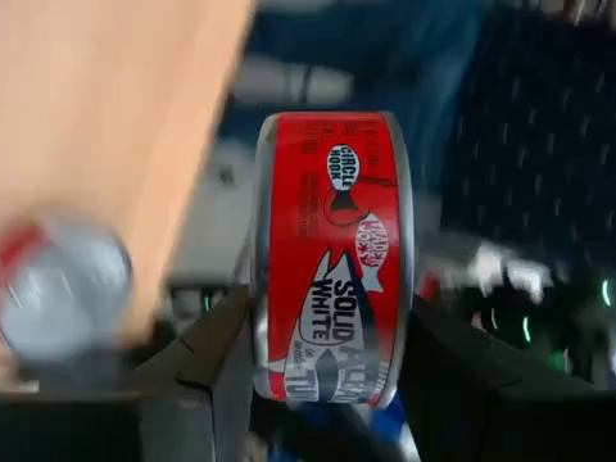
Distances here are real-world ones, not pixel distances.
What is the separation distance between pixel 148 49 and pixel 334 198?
0.766 ft

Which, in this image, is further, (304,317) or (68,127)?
(68,127)

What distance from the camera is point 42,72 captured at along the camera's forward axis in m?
0.21

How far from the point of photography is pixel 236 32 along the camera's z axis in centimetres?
32.5

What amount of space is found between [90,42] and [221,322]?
0.731 ft

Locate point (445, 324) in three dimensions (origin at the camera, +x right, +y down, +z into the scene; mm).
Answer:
(26, 18, 82)

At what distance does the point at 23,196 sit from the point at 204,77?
15.5 cm

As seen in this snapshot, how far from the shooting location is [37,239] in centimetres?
21.5

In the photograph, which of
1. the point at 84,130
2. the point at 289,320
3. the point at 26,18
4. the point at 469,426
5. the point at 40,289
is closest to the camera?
the point at 469,426

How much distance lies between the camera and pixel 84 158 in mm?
251

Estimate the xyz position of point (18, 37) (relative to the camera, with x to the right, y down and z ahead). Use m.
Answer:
(-0.145, -0.097, 0.197)

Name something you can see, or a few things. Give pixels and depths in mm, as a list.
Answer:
- red-labelled tuna can [334, 257]: 86 mm

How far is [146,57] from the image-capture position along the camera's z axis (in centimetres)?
26.4

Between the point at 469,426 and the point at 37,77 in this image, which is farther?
the point at 37,77

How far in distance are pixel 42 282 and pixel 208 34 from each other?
0.21 metres

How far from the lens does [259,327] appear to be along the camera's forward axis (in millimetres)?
87

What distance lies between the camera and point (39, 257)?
8.31 inches

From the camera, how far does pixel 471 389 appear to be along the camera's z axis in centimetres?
6.4
